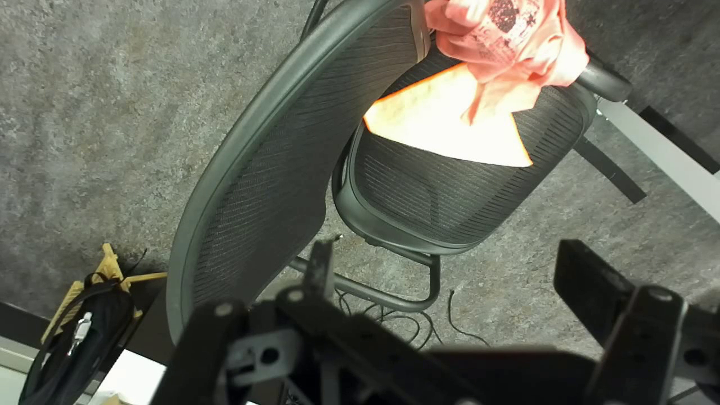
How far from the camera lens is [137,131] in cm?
143.9

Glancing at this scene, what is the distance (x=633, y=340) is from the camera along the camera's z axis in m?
0.09

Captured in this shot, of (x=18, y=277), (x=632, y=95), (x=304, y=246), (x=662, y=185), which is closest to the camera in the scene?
(x=304, y=246)

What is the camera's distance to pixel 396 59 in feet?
1.61

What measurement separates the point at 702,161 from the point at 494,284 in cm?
80.0

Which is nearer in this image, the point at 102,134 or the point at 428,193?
the point at 428,193

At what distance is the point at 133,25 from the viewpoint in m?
1.24

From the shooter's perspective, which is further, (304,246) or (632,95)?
(632,95)

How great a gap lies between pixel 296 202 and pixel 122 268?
63.44 inches

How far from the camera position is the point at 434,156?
3.040 ft

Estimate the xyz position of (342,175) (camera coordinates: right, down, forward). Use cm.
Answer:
(-4.5, -6.8, 100.3)

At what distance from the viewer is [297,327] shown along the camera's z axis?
4.06 inches

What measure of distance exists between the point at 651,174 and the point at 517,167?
748 millimetres

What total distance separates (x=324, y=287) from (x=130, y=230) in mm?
1831

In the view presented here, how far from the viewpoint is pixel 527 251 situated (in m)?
1.56

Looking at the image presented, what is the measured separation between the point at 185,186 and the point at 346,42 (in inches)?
55.48

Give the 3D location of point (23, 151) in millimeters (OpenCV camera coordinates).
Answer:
(-1229, -187, 1502)

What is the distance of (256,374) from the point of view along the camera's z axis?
0.11 meters

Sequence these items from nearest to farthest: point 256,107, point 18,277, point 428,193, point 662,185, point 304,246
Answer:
point 256,107 → point 304,246 → point 428,193 → point 662,185 → point 18,277

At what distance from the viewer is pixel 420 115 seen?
863mm

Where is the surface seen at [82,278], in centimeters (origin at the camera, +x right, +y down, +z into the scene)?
(-126.2, 34.3, 186.9)

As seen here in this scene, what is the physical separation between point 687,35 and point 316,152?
1.17 meters

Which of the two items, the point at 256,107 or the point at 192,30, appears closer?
the point at 256,107
